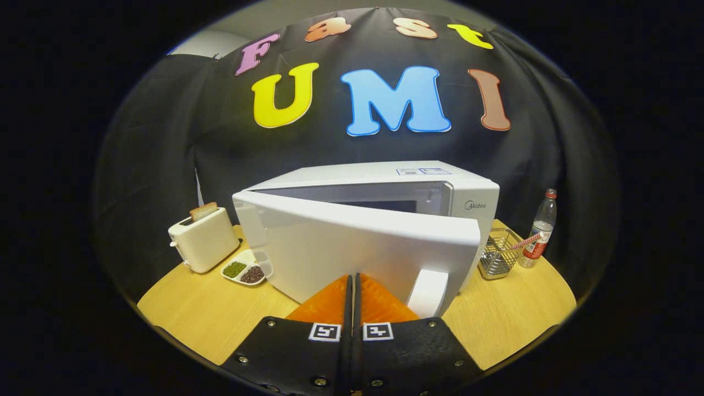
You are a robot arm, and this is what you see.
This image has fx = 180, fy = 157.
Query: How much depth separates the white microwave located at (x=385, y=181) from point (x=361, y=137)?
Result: 13.7 inches
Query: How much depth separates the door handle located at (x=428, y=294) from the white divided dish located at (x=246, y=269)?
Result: 11.4 inches
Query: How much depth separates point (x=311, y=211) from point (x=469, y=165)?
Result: 13.9 inches
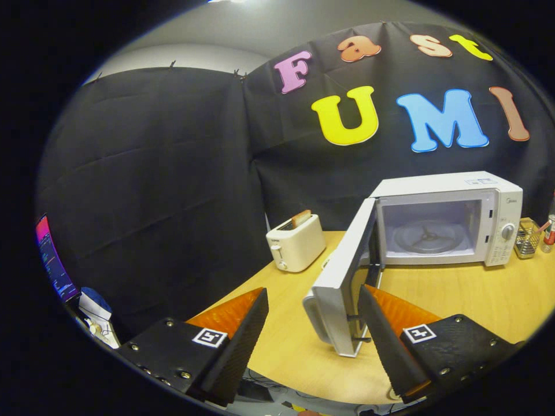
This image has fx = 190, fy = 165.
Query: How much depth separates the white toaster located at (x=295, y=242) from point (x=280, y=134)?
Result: 14.2 inches
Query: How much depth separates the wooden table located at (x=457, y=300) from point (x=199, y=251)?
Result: 23.4 inches
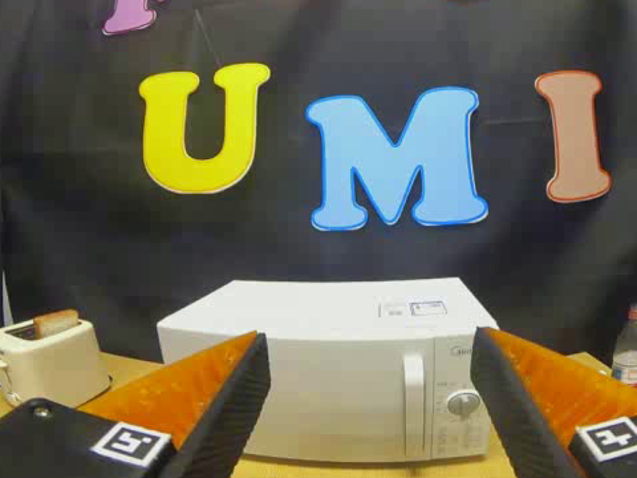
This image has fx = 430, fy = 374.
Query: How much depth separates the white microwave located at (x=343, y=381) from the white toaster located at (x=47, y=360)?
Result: 3.9 inches
